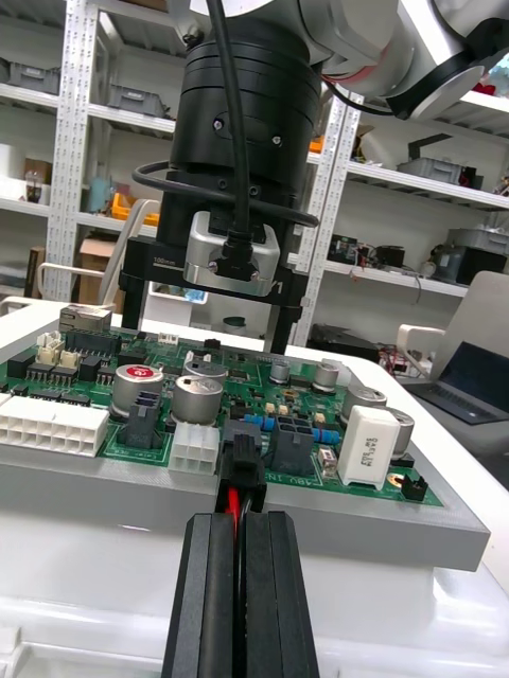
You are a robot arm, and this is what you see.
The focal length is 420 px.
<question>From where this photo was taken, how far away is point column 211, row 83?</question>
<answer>233 millimetres</answer>
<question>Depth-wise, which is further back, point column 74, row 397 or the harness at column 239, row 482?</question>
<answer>point column 74, row 397</answer>
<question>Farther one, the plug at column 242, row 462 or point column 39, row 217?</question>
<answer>point column 39, row 217</answer>
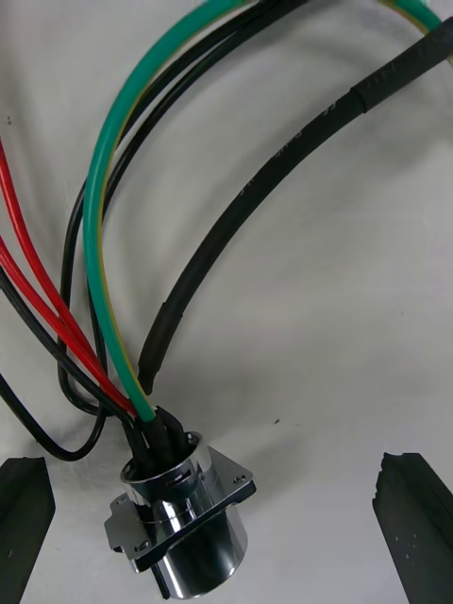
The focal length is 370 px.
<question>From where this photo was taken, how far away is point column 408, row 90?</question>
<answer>84 millimetres</answer>
